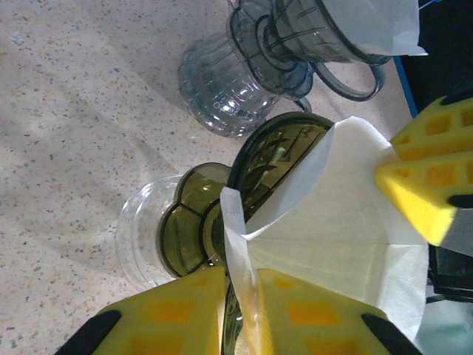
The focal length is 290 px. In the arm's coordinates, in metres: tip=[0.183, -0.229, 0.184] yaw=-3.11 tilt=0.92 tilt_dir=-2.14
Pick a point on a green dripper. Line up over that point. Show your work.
Green dripper: at (277, 151)
Going straight down, the gripper lands at: (240, 282)
Gap right in the picture ~ 0.035 m
Gap up in the picture ~ 0.057 m
Picture right, in the arm's axes = (cos(yaw), sin(yaw)) = (cos(-3.11), sin(-3.11)) = (-1.000, -0.032)
Picture up, in the arm's axes = (-sin(yaw), cos(yaw)) = (0.032, -1.000)
Move = gap right * picture right + gap up * picture up = 0.035 * (-1.000, -0.032) + 0.057 * (0.032, -1.000) = (-0.033, -0.058) m
New position = tip + move = (0.183, -0.229) + (-0.033, -0.058) = (0.150, -0.287) m
Length of the move = sqrt((-0.033)**2 + (-0.058)**2) = 0.067 m
Lined up before the move (within 0.02 m)? 0.067 >= 0.02, so no
